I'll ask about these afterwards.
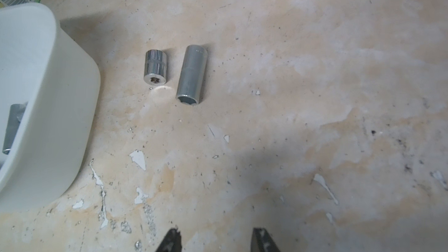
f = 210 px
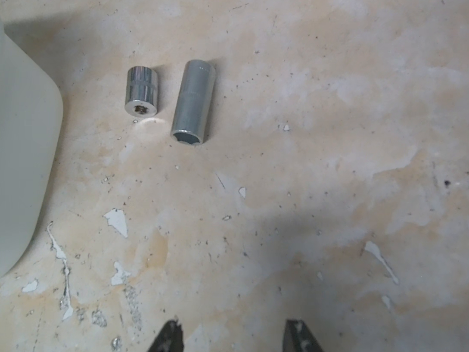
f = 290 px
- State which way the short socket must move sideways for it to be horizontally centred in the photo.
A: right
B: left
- A: right
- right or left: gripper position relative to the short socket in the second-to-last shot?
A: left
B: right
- B: right
